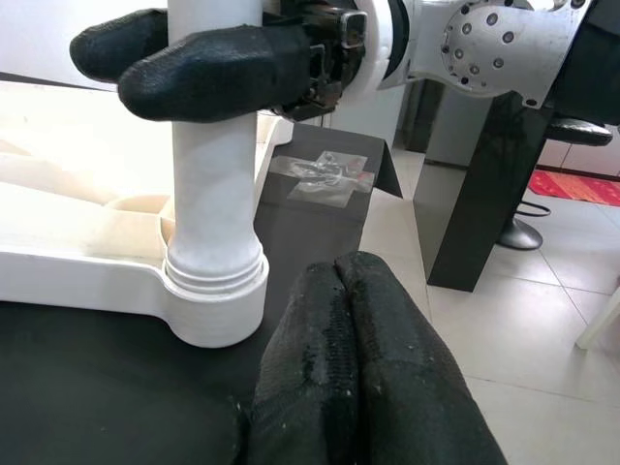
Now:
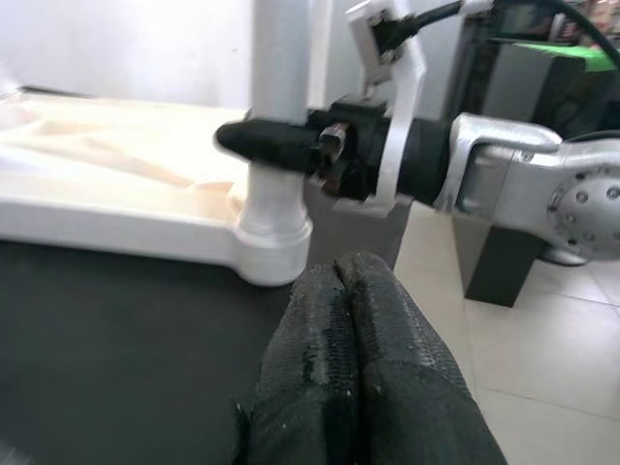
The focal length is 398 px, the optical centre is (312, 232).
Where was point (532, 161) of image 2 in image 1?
moved
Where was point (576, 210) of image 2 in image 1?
moved
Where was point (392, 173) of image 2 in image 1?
moved
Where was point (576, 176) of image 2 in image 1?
moved
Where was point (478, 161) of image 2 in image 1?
moved
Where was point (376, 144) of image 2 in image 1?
moved
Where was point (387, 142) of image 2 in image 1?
moved
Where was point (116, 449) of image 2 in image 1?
out of view
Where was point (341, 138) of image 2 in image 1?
moved
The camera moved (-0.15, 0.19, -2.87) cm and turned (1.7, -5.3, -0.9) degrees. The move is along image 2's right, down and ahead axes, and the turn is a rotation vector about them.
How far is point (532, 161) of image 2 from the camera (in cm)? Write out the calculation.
In image 1: it moved, so can't triangulate
Depth by eye: about 21.4 cm
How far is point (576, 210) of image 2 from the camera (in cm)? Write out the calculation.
In image 1: it moved, so can't triangulate
Depth by eye: about 21.0 cm
